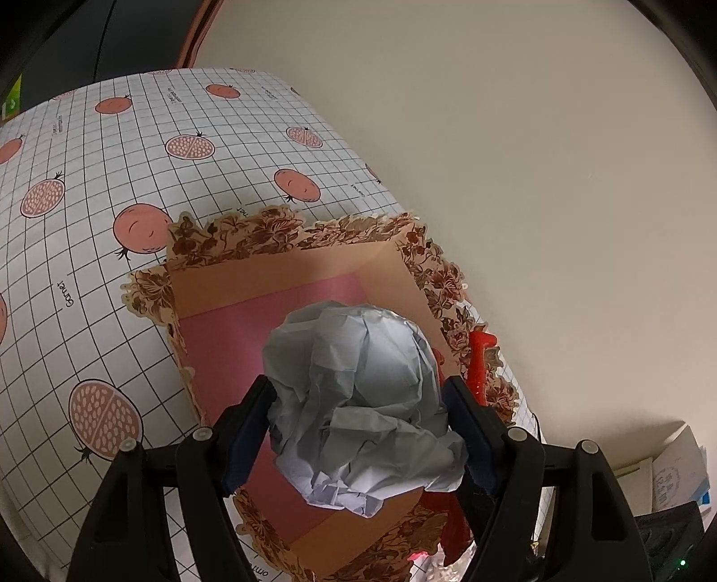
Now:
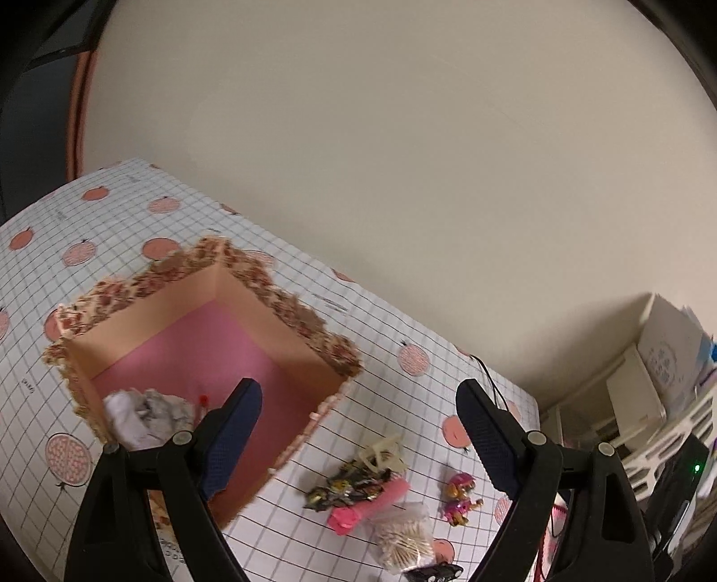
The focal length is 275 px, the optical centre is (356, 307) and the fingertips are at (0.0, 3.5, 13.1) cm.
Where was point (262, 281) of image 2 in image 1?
[447, 291]
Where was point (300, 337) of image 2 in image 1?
[458, 364]
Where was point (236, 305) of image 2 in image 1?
[382, 294]
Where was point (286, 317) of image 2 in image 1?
[454, 338]
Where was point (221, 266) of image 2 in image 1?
[392, 246]
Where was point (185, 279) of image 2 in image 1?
[352, 245]
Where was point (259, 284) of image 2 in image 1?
[440, 292]
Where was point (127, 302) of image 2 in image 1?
[282, 248]
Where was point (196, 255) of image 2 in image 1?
[384, 227]
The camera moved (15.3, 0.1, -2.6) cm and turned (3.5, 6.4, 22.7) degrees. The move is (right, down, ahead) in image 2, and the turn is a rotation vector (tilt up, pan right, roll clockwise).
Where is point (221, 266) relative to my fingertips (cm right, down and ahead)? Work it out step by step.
Match in image 1: (392, 246)
Lens distortion: too large to triangulate
Estimated depth ≈ 31.1 cm
Right of the camera ≈ -16.8 cm
Down from the camera ≈ -5.1 cm
From the fingertips = (right, down, depth) - fingertips = (-16.8, -5.1, 31.1) - (0.0, 3.5, 13.1) = (-16.8, -8.6, 18.0) cm
If I closed now, would that point be between the fingertips? no
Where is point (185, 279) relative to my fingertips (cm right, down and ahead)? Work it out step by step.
Match in image 1: (352, 245)
Lens distortion: too large to triangulate
Estimated depth ≈ 28.2 cm
Right of the camera ≈ -20.5 cm
Down from the camera ≈ -3.4 cm
From the fingertips = (right, down, depth) - fingertips = (-20.5, -3.4, 28.2) - (0.0, 3.5, 13.1) = (-20.5, -6.9, 15.1) cm
If I closed now, would that point be between the fingertips? no
